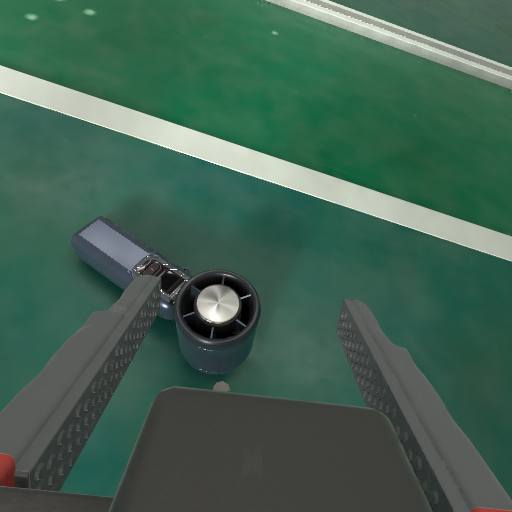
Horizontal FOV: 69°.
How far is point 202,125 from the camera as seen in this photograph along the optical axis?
0.430 metres

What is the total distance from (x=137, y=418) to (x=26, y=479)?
0.679 feet

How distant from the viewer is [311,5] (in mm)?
614

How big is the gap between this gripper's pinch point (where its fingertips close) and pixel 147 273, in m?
0.132

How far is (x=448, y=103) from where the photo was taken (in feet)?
1.885

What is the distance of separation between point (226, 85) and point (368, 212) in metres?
0.247

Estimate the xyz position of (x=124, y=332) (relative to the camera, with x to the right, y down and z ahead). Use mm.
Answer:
(-42, 24, 117)

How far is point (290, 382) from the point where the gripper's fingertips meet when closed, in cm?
15.3

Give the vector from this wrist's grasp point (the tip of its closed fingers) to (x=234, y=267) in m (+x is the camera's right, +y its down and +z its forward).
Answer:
(-0.017, -0.012, 0.170)

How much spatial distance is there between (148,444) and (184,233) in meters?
0.313

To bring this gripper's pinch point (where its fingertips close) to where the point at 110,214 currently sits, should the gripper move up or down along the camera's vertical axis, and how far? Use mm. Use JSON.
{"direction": "up", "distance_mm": 60}

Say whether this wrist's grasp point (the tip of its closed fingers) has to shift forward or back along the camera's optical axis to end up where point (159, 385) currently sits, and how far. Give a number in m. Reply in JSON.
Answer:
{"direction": "forward", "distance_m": 0.105}

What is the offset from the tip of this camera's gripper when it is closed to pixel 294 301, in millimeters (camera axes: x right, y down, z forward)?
(37, 19, 165)

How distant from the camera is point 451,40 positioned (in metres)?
0.681

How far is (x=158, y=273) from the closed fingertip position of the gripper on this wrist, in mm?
129

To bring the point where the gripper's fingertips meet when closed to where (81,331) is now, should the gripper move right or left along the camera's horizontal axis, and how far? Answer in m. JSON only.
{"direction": "left", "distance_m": 0.051}

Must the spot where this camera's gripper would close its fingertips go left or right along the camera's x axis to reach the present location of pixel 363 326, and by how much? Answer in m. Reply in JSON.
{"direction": "right", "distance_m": 0.044}

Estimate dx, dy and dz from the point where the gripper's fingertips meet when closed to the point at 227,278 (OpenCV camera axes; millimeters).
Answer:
(-18, -6, 96)

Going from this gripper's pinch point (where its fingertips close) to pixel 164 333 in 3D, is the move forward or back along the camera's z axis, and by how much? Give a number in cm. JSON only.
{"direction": "forward", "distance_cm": 12.5}

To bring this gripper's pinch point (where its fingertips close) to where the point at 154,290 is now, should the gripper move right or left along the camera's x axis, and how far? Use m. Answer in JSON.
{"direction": "left", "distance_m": 0.039}
